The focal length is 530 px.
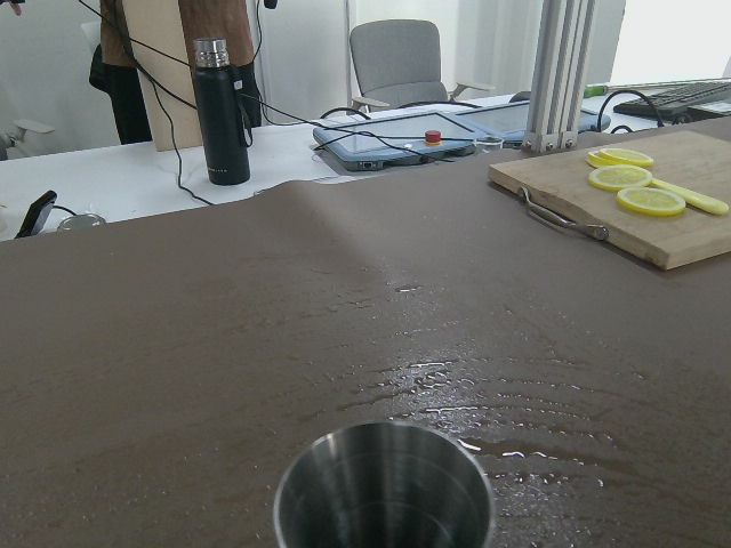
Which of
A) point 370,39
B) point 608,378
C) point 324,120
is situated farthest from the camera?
point 370,39

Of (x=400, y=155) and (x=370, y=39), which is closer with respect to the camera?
(x=400, y=155)

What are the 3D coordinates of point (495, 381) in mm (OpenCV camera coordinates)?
(77, 62, 316)

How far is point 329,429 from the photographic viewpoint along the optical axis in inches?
11.27

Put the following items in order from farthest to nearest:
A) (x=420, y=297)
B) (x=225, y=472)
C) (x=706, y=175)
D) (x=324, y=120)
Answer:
(x=324, y=120), (x=706, y=175), (x=420, y=297), (x=225, y=472)

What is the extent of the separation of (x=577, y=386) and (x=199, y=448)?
216 millimetres

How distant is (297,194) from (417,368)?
0.949 ft

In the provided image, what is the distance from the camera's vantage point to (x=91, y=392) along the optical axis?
0.314 meters

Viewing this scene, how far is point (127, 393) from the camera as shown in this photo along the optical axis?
1.029 ft

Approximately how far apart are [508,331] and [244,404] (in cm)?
17.9

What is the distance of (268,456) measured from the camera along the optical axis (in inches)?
10.70

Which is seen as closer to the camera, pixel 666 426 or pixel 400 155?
pixel 666 426

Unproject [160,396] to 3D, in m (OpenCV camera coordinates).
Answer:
(-0.120, 0.070, 0.310)

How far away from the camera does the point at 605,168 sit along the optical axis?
561 millimetres

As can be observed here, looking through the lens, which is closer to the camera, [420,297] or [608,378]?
[608,378]

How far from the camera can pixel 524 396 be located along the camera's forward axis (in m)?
0.306

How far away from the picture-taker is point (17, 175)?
3.169ft

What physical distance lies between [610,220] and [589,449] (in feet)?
0.846

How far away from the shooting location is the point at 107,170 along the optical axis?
0.978m

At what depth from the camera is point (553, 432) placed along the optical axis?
0.282 metres

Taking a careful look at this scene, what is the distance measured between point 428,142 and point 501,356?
27.64 inches

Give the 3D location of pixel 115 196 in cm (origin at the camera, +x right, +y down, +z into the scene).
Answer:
(-40.8, -13.1, 86.6)

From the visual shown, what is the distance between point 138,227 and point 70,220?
0.205 meters
